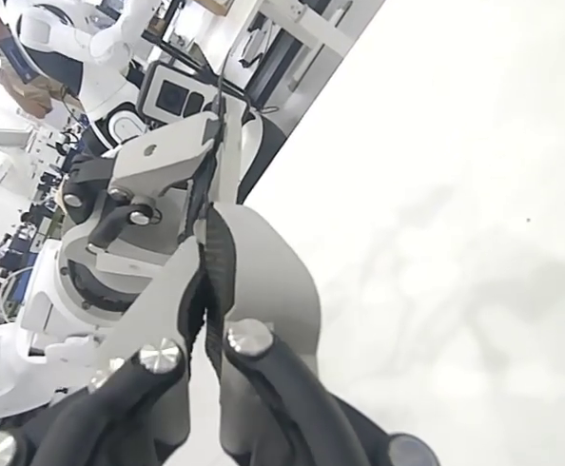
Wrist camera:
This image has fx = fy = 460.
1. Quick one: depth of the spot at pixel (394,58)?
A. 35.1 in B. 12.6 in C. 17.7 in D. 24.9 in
C
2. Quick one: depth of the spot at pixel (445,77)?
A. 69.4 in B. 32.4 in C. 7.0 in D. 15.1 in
D
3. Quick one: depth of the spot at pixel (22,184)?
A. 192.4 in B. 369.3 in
A
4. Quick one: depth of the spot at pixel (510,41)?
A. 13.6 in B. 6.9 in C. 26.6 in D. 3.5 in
A
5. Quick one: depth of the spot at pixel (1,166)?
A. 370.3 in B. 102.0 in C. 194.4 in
C
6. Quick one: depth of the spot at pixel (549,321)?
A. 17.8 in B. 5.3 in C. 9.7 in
C
